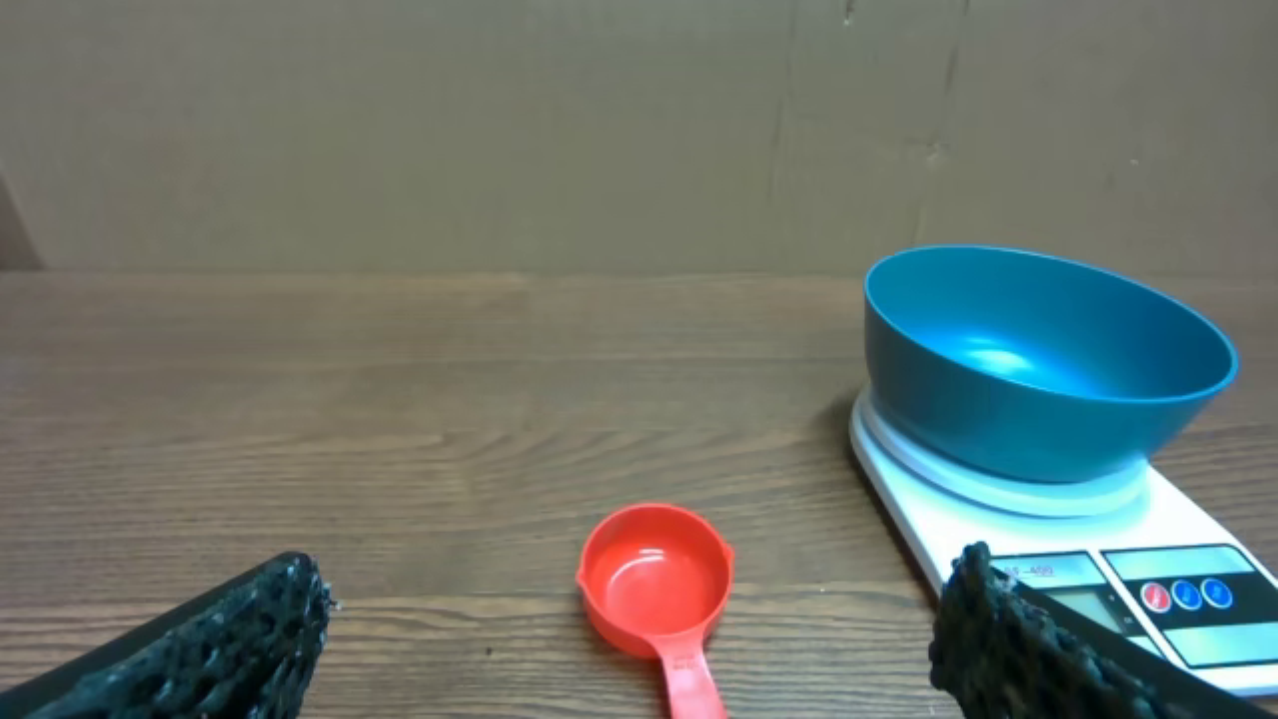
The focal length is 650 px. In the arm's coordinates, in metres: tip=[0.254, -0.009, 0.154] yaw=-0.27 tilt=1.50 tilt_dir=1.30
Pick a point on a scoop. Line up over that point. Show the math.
Scoop: pixel (653, 576)
Spot straight below the gripper: below the picture
Offset right in the picture ~ 0.011 m
Offset up in the picture ~ 0.139 m
Picture right, in the arm's axes = (cos(yaw), sin(yaw)) = (cos(-0.27), sin(-0.27)) = (0.964, -0.267)
Picture up, in the arm's axes = (-sin(yaw), cos(yaw)) = (0.267, 0.964)
Move = offset right * picture right + offset up * picture up = 0.011 * (0.964, -0.267) + 0.139 * (0.267, 0.964) = (0.048, 0.131) m
Target = tip + move = (0.254, -0.009) + (0.048, 0.131) = (0.302, 0.122) m
Distance to move = sqrt(0.048**2 + 0.131**2) = 0.140 m
Lined up to begin with (within 0.02 m)? 0.140 >= 0.02, so no
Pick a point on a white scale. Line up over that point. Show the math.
White scale: pixel (1107, 540)
Spot straight below the gripper: below the picture
Offset right in the picture ~ 0.224 m
Offset up in the picture ~ 0.154 m
Picture right, in the arm's axes = (cos(yaw), sin(yaw)) = (cos(-0.27), sin(-0.27)) = (0.964, -0.267)
Picture up, in the arm's axes = (-sin(yaw), cos(yaw)) = (0.267, 0.964)
Move = offset right * picture right + offset up * picture up = 0.224 * (0.964, -0.267) + 0.154 * (0.267, 0.964) = (0.257, 0.089) m
Target = tip + move = (0.254, -0.009) + (0.257, 0.089) = (0.511, 0.080) m
Distance to move = sqrt(0.257**2 + 0.089**2) = 0.272 m
Lined up to begin with (within 0.02 m)? 0.272 >= 0.02, so no
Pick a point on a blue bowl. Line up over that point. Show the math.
Blue bowl: pixel (1049, 368)
Spot straight below the gripper: below the picture
Offset right in the picture ~ 0.250 m
Offset up in the picture ~ 0.270 m
Picture right, in the arm's axes = (cos(yaw), sin(yaw)) = (cos(-0.27), sin(-0.27)) = (0.964, -0.267)
Picture up, in the arm's axes = (-sin(yaw), cos(yaw)) = (0.267, 0.964)
Move = offset right * picture right + offset up * picture up = 0.250 * (0.964, -0.267) + 0.270 * (0.267, 0.964) = (0.313, 0.194) m
Target = tip + move = (0.254, -0.009) + (0.313, 0.194) = (0.567, 0.185) m
Distance to move = sqrt(0.313**2 + 0.194**2) = 0.368 m
Lined up to begin with (within 0.02 m)? 0.368 >= 0.02, so no
